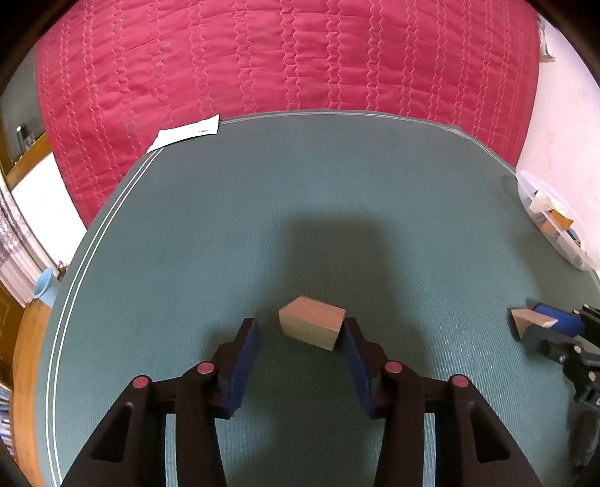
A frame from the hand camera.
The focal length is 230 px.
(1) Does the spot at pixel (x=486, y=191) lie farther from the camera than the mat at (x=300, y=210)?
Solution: yes
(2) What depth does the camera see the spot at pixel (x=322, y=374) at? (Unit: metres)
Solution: Roughly 0.11 m from the viewpoint.
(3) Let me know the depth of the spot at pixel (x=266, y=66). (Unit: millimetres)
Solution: Looks like 361 mm.
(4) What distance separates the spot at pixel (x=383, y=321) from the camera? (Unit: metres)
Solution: It's 0.13 m away.
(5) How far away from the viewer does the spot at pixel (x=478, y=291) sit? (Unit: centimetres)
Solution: That's 14 cm.
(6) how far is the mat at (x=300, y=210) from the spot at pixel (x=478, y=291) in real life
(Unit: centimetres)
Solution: 16 cm or so.
